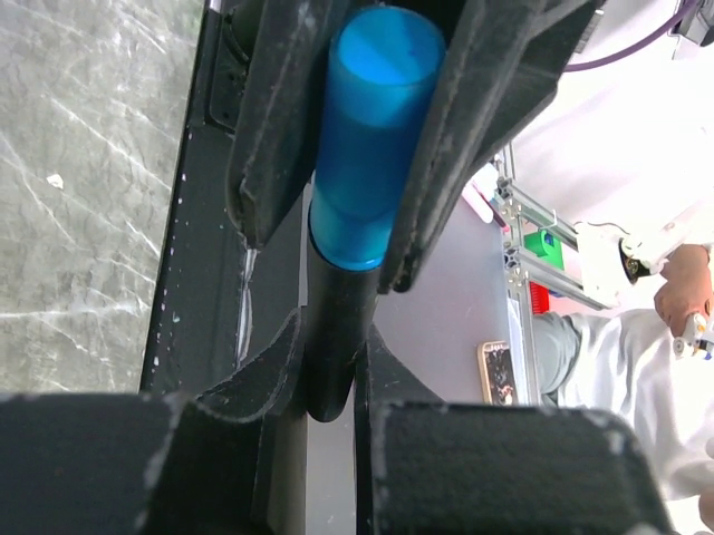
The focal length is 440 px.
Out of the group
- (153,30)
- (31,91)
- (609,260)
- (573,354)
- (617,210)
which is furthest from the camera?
(617,210)

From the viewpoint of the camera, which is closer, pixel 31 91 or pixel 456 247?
pixel 31 91

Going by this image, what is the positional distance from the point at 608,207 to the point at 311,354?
1.687 m

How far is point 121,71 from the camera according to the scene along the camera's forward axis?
32.5 cm

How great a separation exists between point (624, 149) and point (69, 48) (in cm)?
133.2

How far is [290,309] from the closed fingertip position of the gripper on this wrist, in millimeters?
236

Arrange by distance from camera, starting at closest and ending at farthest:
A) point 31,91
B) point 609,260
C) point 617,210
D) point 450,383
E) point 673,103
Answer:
1. point 31,91
2. point 450,383
3. point 609,260
4. point 673,103
5. point 617,210

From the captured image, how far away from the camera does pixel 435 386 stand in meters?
0.499

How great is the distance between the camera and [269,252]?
1.237 ft

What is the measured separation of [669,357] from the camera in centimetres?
86.8

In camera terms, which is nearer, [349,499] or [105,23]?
[105,23]

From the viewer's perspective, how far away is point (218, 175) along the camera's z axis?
1.182ft

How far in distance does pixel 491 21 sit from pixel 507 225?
2.282 feet

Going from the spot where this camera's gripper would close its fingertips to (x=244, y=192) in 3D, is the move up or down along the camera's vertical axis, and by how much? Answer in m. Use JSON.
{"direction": "up", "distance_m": 0.028}

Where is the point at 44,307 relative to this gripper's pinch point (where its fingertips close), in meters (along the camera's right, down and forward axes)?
(-0.182, 0.005, 0.112)

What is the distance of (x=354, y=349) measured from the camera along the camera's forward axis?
10.6 cm

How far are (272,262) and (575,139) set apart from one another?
1.101 metres

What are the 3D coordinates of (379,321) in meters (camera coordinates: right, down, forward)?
(0.025, 0.053, 0.456)

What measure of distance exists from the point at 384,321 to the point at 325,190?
402 mm

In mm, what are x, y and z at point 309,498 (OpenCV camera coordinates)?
(-37, 186, 353)

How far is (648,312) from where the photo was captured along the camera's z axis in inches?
38.63

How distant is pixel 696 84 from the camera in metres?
0.989

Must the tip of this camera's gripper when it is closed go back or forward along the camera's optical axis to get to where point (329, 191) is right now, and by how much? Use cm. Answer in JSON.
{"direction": "back", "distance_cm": 8.2}

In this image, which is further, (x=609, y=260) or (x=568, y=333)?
(x=568, y=333)

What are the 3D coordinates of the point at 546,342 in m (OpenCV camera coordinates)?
(0.382, 0.145, 0.871)

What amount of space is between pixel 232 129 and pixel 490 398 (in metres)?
0.438

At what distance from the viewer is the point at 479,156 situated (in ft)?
0.266
